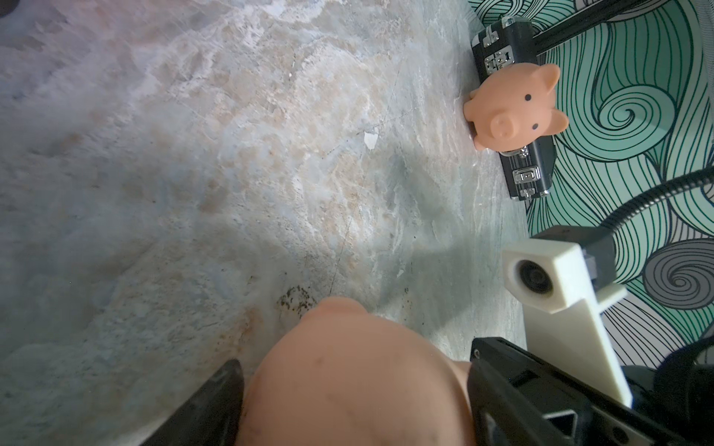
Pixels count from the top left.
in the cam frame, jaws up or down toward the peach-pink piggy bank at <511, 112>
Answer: up
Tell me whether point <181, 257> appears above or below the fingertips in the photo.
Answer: above
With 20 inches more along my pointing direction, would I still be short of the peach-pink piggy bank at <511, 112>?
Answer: nope
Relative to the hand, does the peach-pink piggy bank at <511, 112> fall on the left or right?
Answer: right
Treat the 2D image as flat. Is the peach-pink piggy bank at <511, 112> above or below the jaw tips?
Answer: above
